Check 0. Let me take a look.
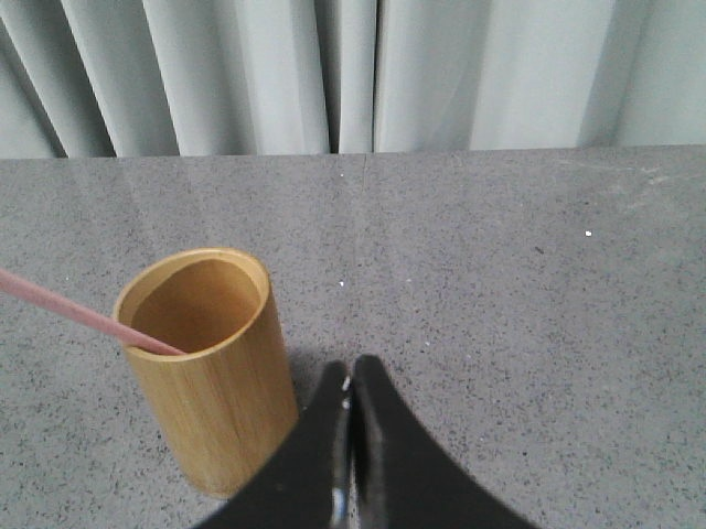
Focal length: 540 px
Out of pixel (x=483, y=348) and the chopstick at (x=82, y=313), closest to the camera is the chopstick at (x=82, y=313).
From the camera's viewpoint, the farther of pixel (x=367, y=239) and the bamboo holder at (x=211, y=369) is pixel (x=367, y=239).
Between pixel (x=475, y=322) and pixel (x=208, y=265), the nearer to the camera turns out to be pixel (x=208, y=265).
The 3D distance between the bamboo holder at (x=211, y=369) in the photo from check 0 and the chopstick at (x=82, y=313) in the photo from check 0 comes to 6.1 cm.
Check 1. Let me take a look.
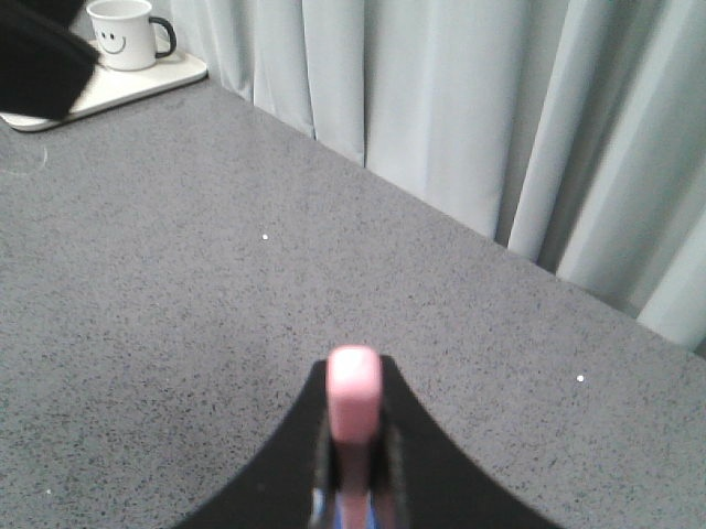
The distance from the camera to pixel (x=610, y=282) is 56.4 cm.
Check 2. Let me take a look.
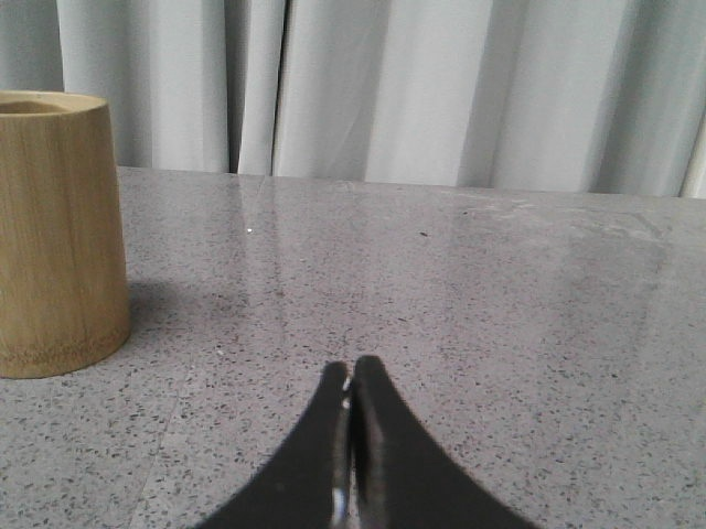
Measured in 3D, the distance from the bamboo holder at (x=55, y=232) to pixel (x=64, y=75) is 47.1 cm.
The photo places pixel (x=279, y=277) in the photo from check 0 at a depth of 48.4 cm.
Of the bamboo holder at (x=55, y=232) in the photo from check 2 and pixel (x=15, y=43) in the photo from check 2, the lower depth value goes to the bamboo holder at (x=55, y=232) in the photo from check 2.
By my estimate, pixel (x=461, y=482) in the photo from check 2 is 7.0 cm from the camera.
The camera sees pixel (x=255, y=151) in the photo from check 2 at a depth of 66.3 cm.
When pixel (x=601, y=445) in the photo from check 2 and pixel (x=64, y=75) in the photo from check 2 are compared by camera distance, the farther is pixel (x=64, y=75) in the photo from check 2.
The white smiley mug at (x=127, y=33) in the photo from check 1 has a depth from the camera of 83.3 cm.
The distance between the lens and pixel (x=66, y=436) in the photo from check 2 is 23.5 cm.
